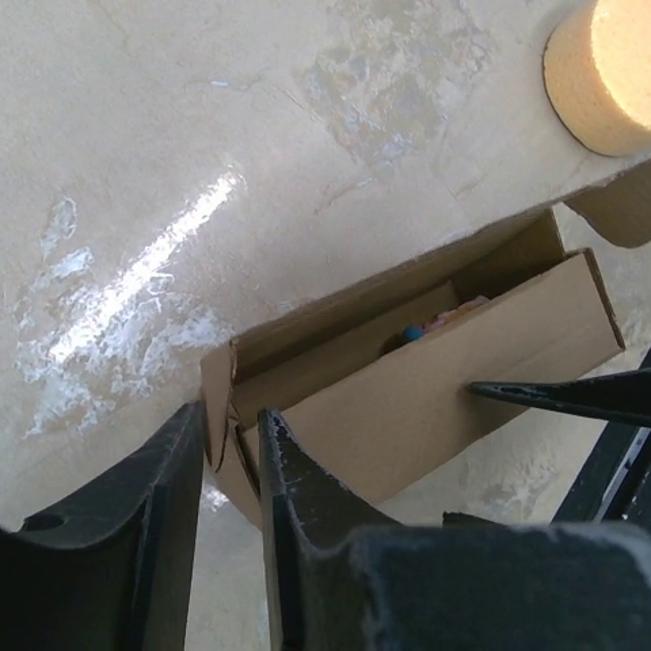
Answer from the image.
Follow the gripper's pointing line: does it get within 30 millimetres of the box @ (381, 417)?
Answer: no
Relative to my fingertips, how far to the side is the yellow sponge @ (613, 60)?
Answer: right by 229 millimetres
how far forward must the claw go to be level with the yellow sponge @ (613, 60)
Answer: approx. 258 millimetres
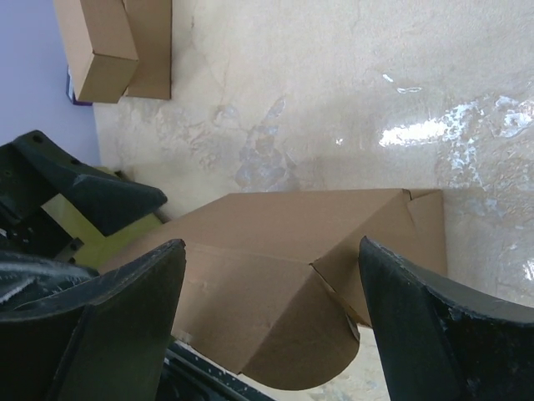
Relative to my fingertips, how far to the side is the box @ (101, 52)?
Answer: left by 188 millimetres
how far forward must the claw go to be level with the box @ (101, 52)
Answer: approx. 275 millimetres
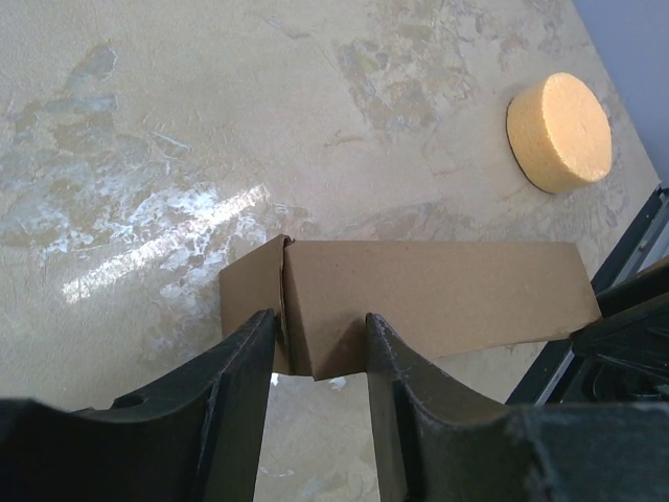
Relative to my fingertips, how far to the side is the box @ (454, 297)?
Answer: right by 57 millimetres
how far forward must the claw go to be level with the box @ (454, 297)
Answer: approx. 22 millimetres
